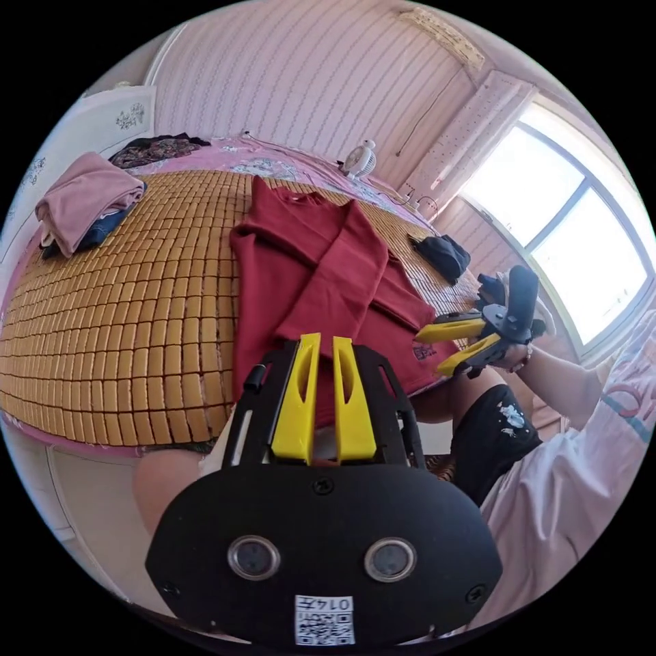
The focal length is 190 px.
Pixel x=432, y=415 has a depth from the camera of 51.1 cm.
Pixel x=375, y=335 has a depth from the camera of 31.1 cm.
Pixel x=193, y=384 has a depth from the camera of 17.1 cm.
Pixel x=448, y=240 has a depth from the camera of 74.9 cm.
Pixel x=325, y=225 has a depth from the camera of 44.5 cm.
